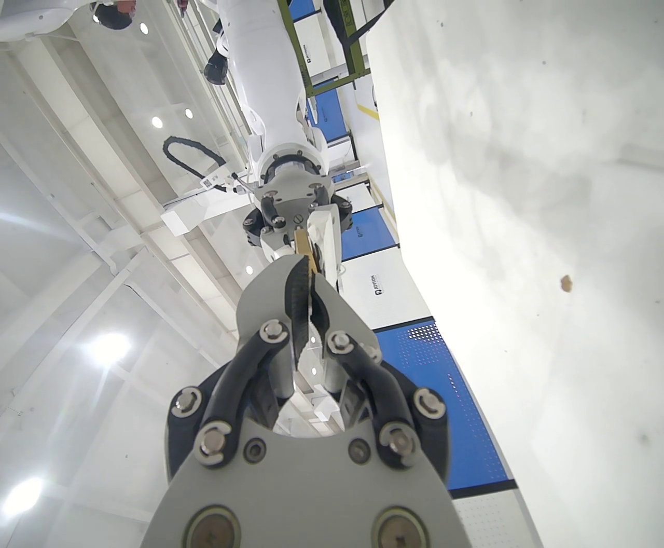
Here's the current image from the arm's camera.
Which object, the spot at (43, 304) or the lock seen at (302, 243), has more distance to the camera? the spot at (43, 304)
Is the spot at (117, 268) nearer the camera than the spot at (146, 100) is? yep
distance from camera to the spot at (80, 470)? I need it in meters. ~2.0 metres
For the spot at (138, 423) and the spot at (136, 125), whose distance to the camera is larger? the spot at (136, 125)
